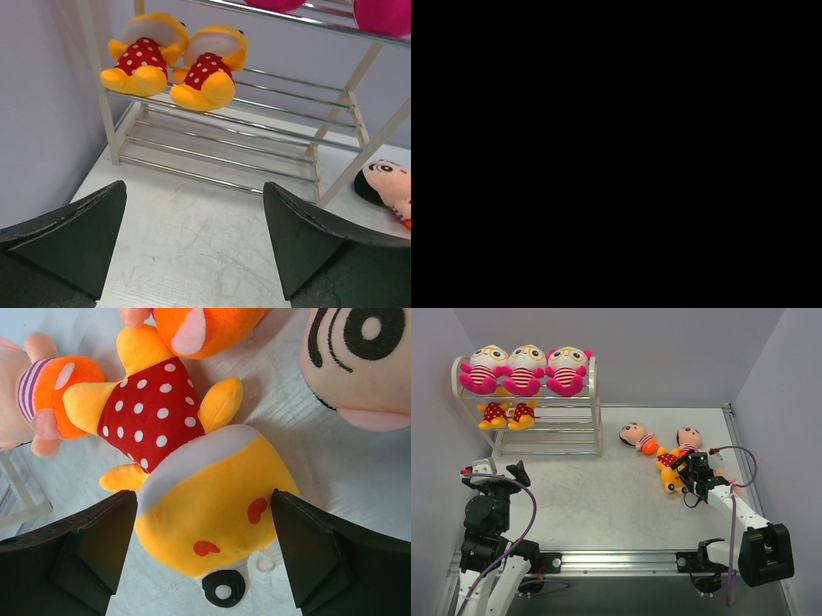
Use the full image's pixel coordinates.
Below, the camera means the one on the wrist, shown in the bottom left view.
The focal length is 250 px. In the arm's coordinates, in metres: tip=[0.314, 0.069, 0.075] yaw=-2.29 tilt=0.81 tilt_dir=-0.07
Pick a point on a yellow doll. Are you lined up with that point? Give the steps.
Yellow doll: pixel (192, 468)
Spot straight below the gripper: (199, 492)
Gap right in the image ≈ -0.002 m
Gap up in the image ≈ 0.016 m
Image right, in the arm's axes = (cos(yaw), sin(yaw)) = (cos(-2.29), sin(-2.29)) = (-0.659, -0.752)
Image up, in the arm's axes = (-sin(yaw), cos(yaw)) = (0.752, -0.659)
Move = gap right * image right + gap up * image up = -0.002 * (-0.659, -0.752) + 0.016 * (0.752, -0.659) = (0.013, -0.009) m
Target = tip + move = (0.314, 0.069) + (0.013, -0.009) = (0.327, 0.060) m
Distance to move = sqrt(0.013^2 + (-0.009)^2) = 0.016 m
Lined up (within 0.02 m)? 0.016 < 0.02, so yes
